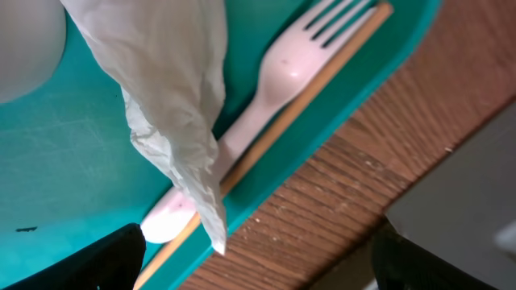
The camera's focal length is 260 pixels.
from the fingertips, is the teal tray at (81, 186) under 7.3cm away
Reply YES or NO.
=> NO
